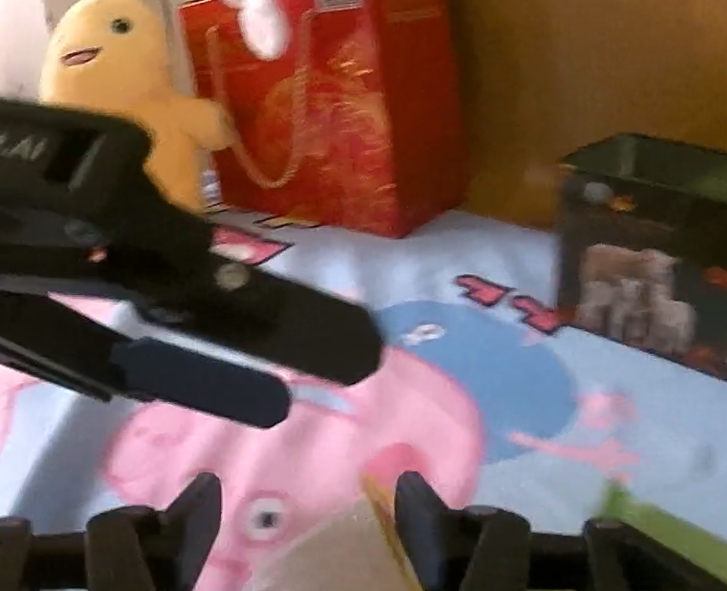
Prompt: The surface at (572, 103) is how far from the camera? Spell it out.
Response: thirty-nine centimetres

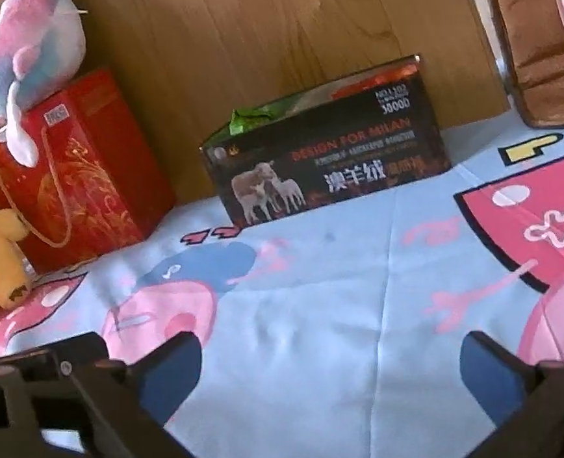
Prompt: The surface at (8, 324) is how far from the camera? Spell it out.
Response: forty-eight centimetres

